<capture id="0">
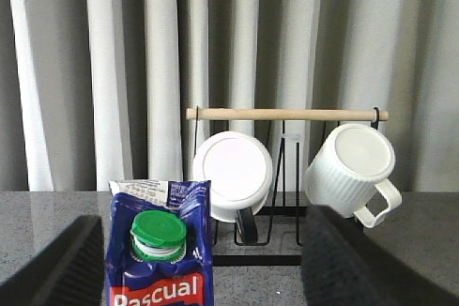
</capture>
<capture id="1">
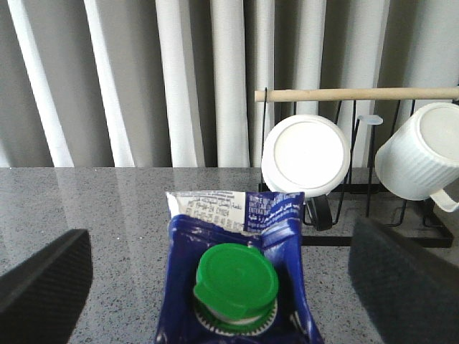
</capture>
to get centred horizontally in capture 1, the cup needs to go left.
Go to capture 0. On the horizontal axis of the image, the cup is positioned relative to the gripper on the right.
